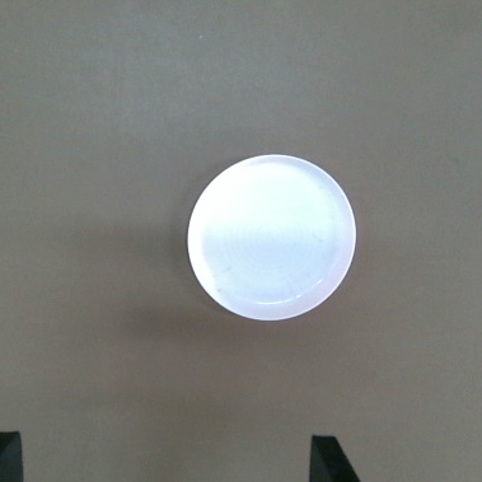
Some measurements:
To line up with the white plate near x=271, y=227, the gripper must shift right.
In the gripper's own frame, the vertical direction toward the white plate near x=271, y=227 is up.
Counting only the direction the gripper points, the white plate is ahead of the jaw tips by 0.40 m.
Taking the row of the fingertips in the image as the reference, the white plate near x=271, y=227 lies above it.
